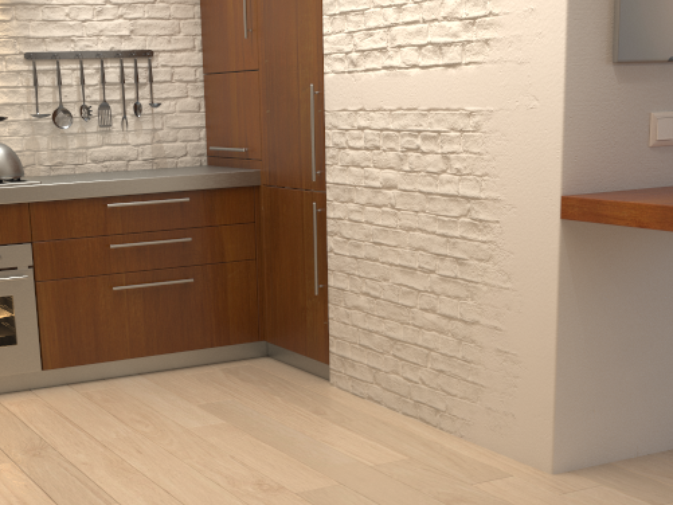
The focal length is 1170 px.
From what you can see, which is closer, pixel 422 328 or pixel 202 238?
pixel 422 328

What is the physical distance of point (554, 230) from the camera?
3.81m

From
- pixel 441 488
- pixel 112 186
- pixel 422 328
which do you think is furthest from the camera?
pixel 112 186

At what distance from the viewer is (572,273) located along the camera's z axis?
3.84 m

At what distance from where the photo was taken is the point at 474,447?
421cm

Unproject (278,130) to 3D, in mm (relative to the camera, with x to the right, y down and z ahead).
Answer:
(-264, -539, 5397)

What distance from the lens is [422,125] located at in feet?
14.5

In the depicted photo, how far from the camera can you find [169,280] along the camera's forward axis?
17.8ft

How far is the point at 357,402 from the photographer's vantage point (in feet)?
16.0

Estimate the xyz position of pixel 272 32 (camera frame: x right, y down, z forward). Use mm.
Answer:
(-292, -962, 5372)

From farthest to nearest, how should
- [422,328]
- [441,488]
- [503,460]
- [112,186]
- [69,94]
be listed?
[69,94] > [112,186] > [422,328] > [503,460] > [441,488]

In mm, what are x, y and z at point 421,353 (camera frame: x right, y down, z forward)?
(325, 392, 4522)

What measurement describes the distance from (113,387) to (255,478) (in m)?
1.52

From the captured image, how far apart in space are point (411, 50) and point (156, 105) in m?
1.82

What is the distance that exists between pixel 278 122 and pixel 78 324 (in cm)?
128

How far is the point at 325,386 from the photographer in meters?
5.17

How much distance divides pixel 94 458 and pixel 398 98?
175cm

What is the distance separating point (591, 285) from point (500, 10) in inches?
37.0

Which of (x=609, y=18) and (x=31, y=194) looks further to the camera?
(x=31, y=194)

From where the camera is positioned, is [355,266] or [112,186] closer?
[355,266]

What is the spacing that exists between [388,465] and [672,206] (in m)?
1.31

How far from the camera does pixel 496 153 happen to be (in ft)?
13.3

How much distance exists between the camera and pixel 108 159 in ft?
19.2
